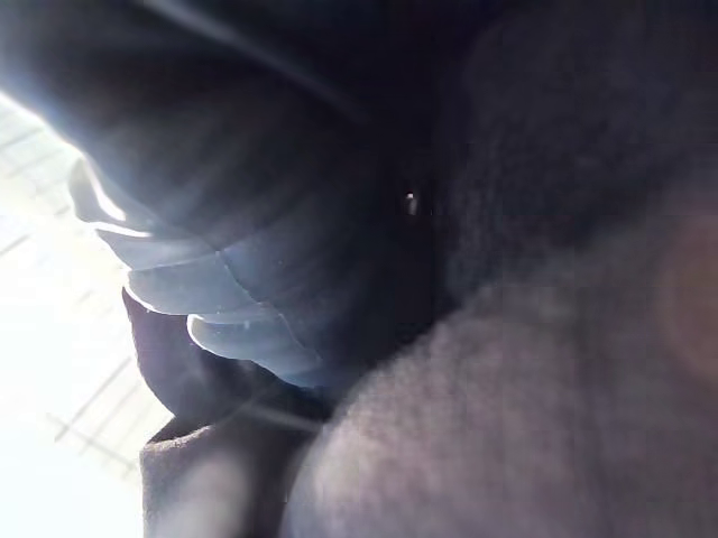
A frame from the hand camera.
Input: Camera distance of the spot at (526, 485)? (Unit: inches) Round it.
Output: It's 3 inches away.
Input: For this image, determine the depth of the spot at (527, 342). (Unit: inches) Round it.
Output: The depth is 3 inches.
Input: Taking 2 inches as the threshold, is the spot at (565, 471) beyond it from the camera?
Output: yes
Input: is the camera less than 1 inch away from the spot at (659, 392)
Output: no
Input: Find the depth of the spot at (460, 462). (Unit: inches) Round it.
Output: Roughly 3 inches.
